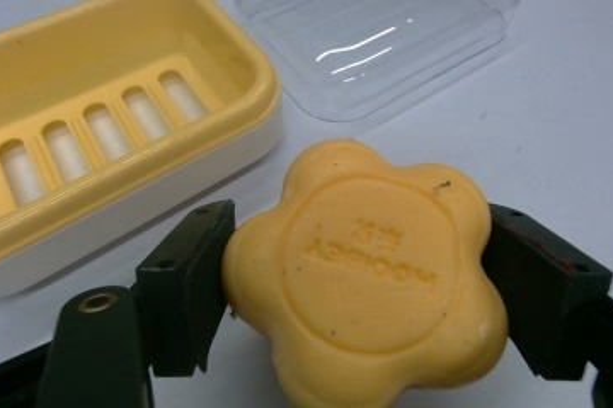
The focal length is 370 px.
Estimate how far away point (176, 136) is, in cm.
11.7
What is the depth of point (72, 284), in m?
0.131
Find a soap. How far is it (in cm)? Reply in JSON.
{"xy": [363, 276], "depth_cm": 6.9}
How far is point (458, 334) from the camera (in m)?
0.066
